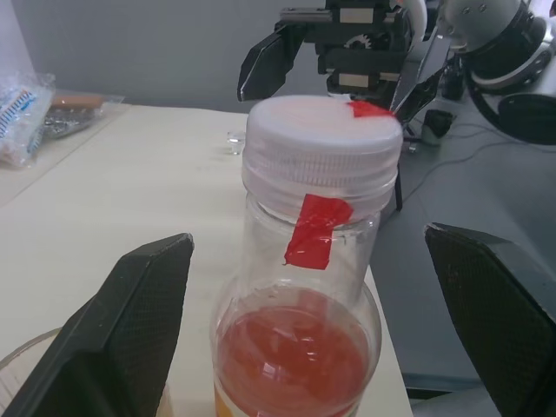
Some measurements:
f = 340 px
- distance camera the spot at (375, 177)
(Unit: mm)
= 72
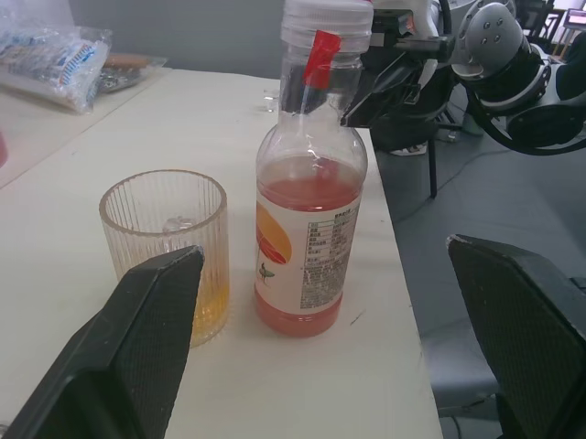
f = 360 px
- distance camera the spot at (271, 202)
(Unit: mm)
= 194
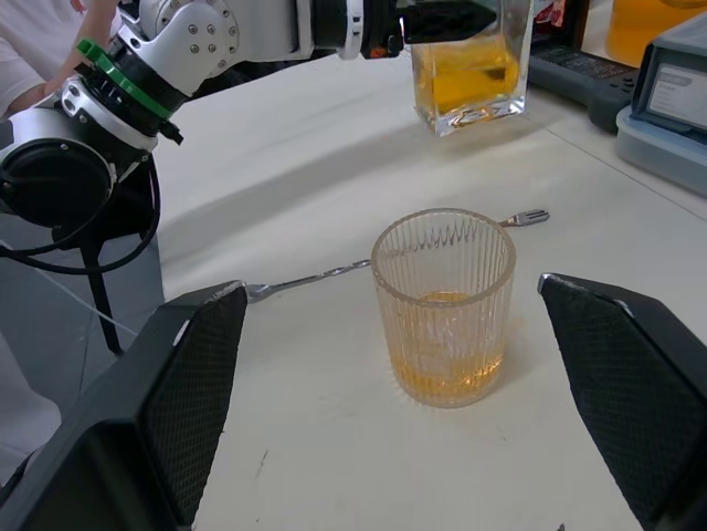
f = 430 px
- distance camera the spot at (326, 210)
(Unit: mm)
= 396
